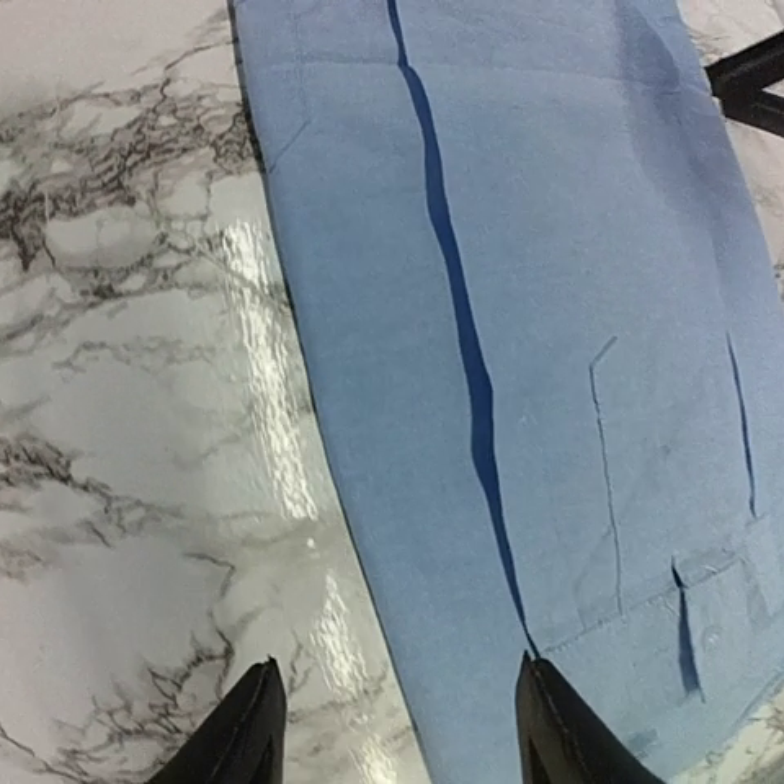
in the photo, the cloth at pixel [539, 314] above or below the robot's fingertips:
above
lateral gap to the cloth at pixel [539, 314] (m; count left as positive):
-0.055
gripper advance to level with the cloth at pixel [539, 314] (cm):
14.2
